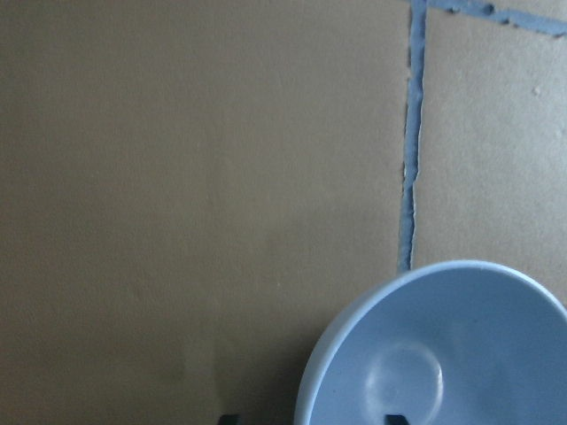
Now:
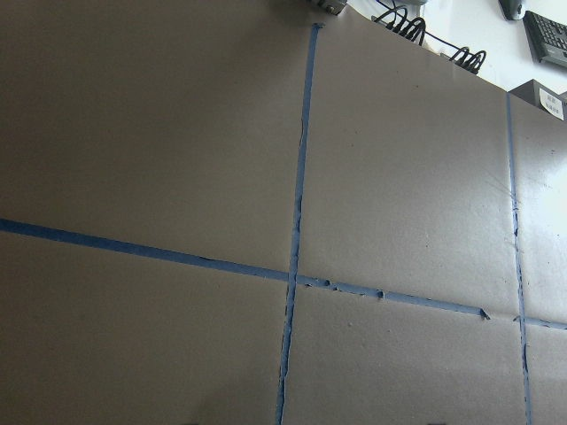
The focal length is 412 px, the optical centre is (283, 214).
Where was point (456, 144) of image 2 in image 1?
out of view
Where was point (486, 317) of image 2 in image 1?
out of view
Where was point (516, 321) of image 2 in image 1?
out of view
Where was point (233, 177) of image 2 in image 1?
out of view
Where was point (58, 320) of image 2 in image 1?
out of view
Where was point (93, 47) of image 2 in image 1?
out of view
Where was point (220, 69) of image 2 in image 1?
out of view
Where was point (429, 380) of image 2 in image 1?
out of view
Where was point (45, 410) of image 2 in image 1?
out of view
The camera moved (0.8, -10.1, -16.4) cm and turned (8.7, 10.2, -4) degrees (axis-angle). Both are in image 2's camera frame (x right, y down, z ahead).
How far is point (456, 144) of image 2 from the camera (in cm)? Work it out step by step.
In image 1: out of view, so can't triangulate
Depth by eye ≈ 63.7 cm
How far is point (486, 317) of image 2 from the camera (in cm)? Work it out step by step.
In image 1: out of view, so can't triangulate
Depth by eye ≈ 58.1 cm
